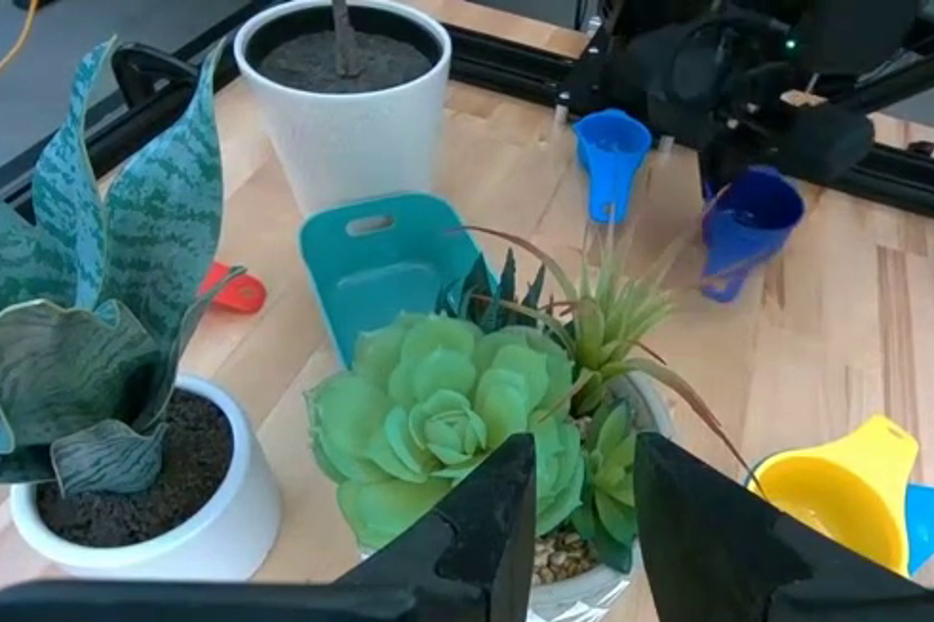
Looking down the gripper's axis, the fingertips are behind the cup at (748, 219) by 15.1 in.
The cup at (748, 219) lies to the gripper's right.
